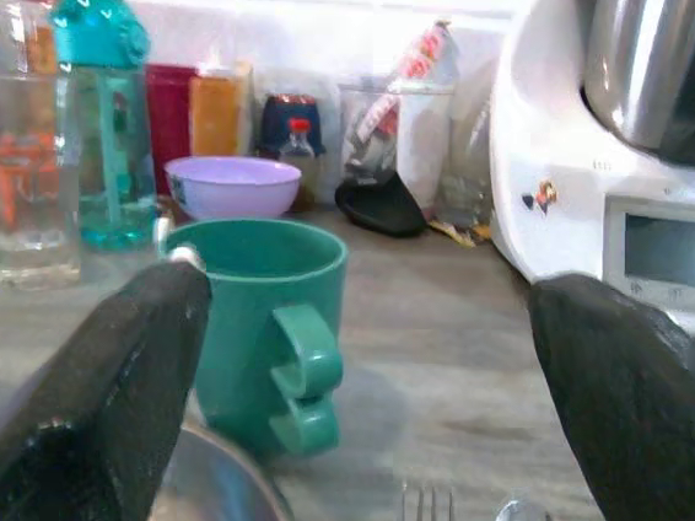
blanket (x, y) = no blanket in this image
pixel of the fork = (427, 515)
